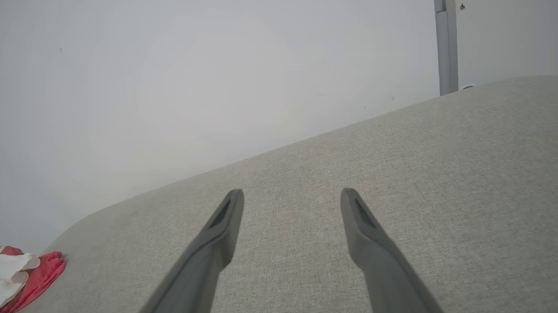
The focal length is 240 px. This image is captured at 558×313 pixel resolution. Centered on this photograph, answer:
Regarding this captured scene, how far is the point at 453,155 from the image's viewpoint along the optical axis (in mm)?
260

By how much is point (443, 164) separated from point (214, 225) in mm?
264

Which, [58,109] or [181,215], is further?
[58,109]

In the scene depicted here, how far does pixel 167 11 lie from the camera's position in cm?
47.8

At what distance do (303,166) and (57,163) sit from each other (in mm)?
751

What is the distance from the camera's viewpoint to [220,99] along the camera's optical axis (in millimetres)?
574

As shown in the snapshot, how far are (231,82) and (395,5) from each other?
0.383 m

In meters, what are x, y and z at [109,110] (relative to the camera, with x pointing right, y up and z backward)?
(-0.422, 0.115, -0.593)

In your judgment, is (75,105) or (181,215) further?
(75,105)

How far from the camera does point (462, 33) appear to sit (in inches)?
19.26

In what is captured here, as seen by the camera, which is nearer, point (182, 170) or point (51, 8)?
point (51, 8)

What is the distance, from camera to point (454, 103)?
35.2cm

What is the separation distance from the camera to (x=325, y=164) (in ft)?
1.102

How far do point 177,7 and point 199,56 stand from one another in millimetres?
99

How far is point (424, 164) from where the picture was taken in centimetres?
26.5

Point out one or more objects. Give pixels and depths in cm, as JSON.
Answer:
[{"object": "white wall", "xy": [220, 79], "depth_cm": 54.9}, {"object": "garment", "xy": [37, 275], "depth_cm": 39.1}]

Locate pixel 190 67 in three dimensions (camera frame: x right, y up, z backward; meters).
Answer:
(-0.200, 0.201, -0.536)

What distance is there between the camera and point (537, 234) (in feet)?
0.542
